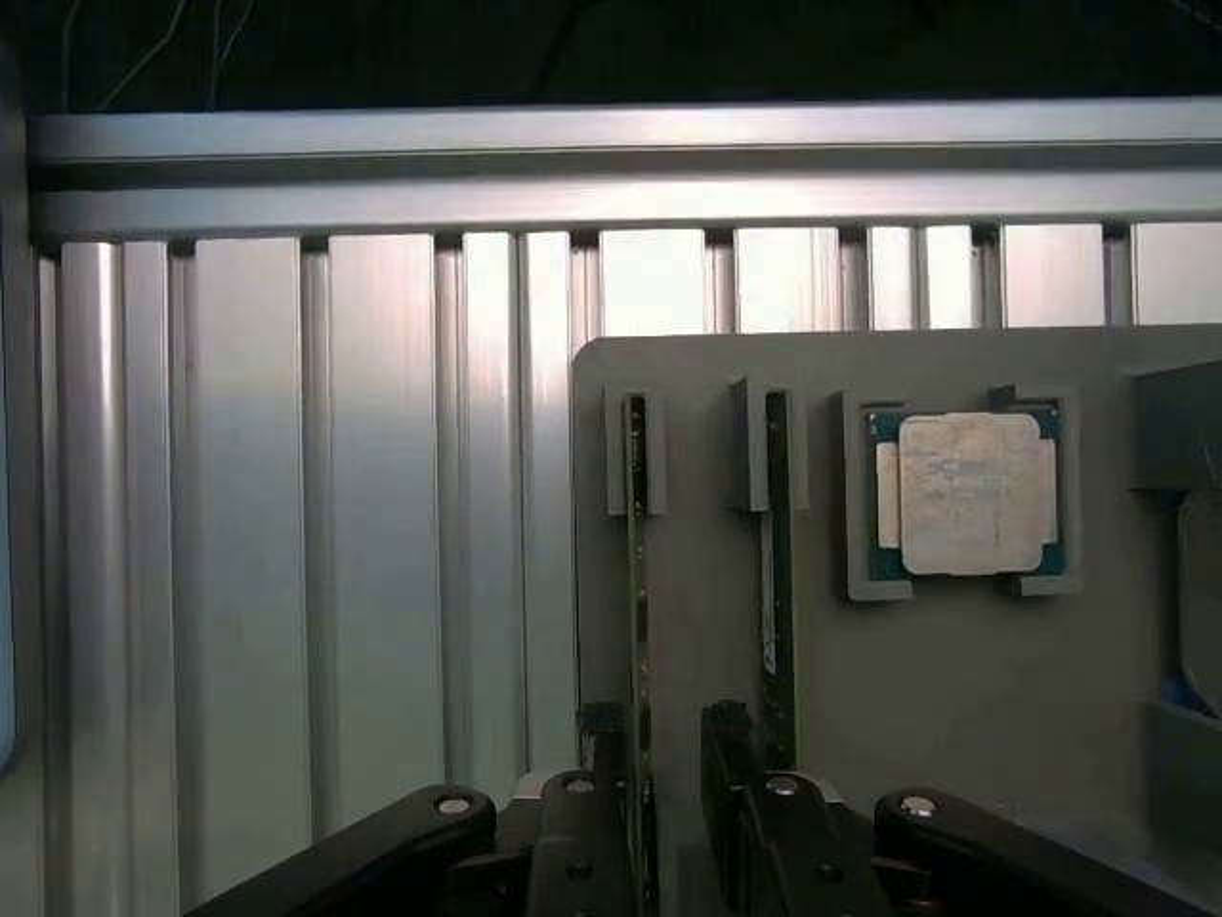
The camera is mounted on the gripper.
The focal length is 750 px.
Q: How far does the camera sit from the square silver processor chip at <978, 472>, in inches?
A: 7.9
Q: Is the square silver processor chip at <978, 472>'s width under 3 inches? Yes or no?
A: yes
